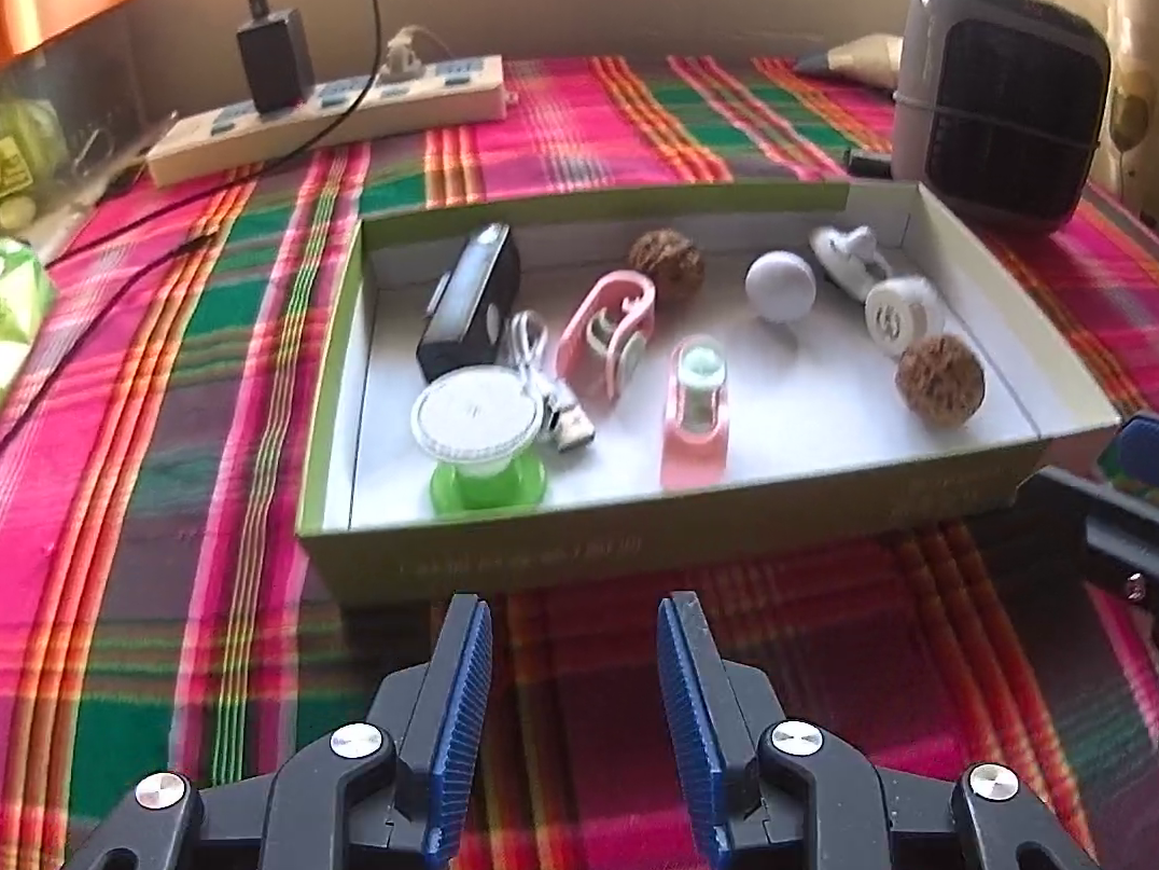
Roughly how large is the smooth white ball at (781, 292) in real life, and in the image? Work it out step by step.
Physical size ≈ 2.6 cm
Endpoints: (775, 251), (787, 324)
Size in pixels = sqrt((787 - 775)^2 + (324 - 251)^2) = 74 px
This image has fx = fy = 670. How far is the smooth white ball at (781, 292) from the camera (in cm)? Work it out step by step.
Depth = focal length * physical size / size in pixels = 670 * 2.6 / 74 = 23.5 cm
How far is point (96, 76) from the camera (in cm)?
39.1
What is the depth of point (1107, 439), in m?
0.158
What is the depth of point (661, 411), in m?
0.207
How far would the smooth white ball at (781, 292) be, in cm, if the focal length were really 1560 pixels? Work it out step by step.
Depth = focal length * physical size / size in pixels = 1560 * 2.6 / 74 = 54.8 cm
